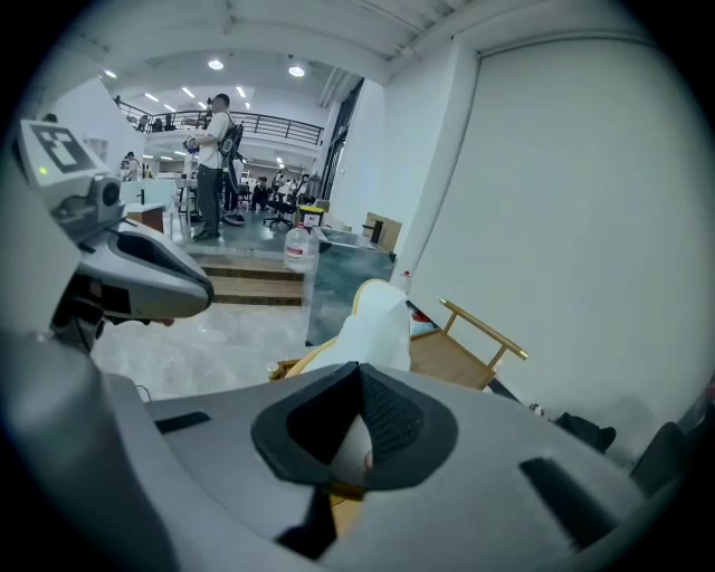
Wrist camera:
Prompt: I'm wondering how far pixel (453, 305) is from pixel (285, 203). (in feet)
Response: Close to 11.5 ft.

Prompt: I'm wondering how far pixel (292, 223) is from pixel (352, 181). (in feet)
Response: Close to 6.4 ft.

Prompt: I'm wondering how far pixel (314, 320) is from pixel (396, 235). (in feet)
Response: Close to 2.7 ft.

Prompt: How far does the camera sit from pixel (314, 320)? (in feet)
Response: It's roughly 3.6 ft from the lens.

Prompt: Depth reading at pixel (396, 235)? (in feet)
Response: Roughly 3.8 ft from the viewpoint.

Prompt: Would you say pixel (285, 203) lies more than 6 ft from where the camera is?
Response: yes

Prompt: Where along the depth axis is pixel (352, 181), counting from the camera? (in feet)
Response: Roughly 6.8 ft.

Prompt: Pixel (292, 223) nearer to the lens than pixel (453, 305)?
Response: no

